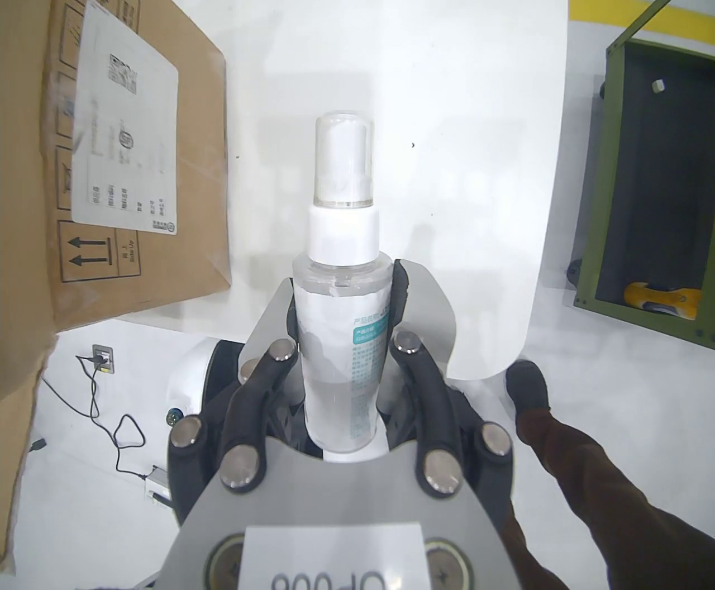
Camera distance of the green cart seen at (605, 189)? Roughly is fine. Approx. 60 centimeters.
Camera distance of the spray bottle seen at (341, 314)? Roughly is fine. Approx. 10 centimeters.
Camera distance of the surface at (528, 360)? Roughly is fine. Approx. 80 centimeters.
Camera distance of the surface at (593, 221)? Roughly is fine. Approx. 62 centimeters.
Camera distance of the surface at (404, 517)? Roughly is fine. Approx. 5 centimeters.
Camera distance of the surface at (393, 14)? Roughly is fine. Approx. 23 centimeters.
